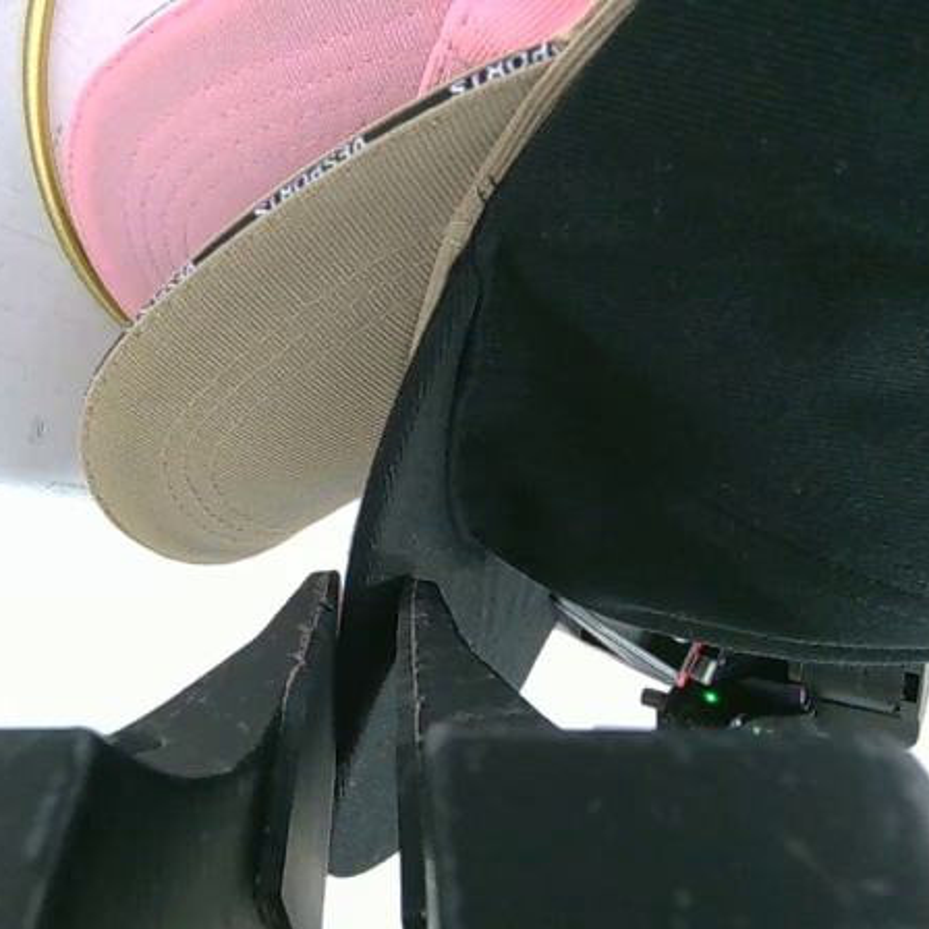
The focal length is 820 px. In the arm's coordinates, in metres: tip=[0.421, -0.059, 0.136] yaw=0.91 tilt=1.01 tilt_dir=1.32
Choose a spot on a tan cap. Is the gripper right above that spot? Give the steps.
Tan cap: at (256, 415)
Spot straight below the gripper: (2, 435)
Error right in the image ≈ -0.002 m
Error up in the image ≈ 0.030 m
Image right, in the arm's axes = (cos(yaw), sin(yaw)) = (cos(0.91), sin(0.91)) = (0.614, 0.790)
Image up, in the arm's axes = (-sin(yaw), cos(yaw)) = (-0.790, 0.614)
Move = error right × image right + error up × image up = -0.002 × (0.614, 0.790) + 0.030 × (-0.790, 0.614) = (-0.025, 0.017) m
Target = tip + move = (0.421, -0.059) + (-0.025, 0.017) = (0.396, -0.042) m
Distance to move = √((-0.025)² + 0.017²) = 0.030 m
Lined up (within 0.02 m)? 0.030 ≥ 0.02, so no
